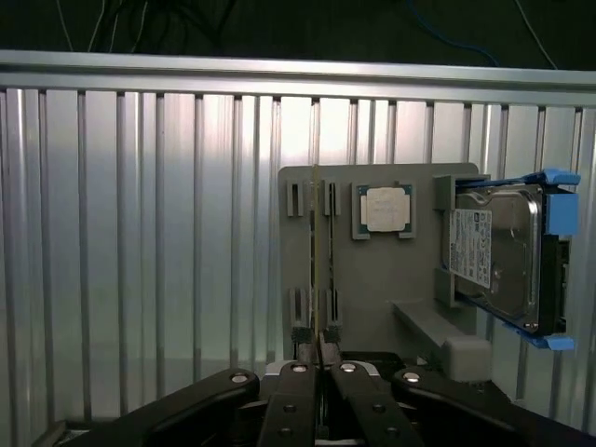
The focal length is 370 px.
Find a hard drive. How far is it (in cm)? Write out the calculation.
Location: (507, 264)
Edge pixels: (508, 185), (508, 322)
Size in the image = 322 - 185 = 137 px
Real size ≈ 10.1 cm
Depth = focal length * real size / size in the image = 370 * 10.1 / 137 = 27.3 cm
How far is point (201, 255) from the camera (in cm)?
38.5
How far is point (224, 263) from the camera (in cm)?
38.6
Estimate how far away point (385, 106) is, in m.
0.379
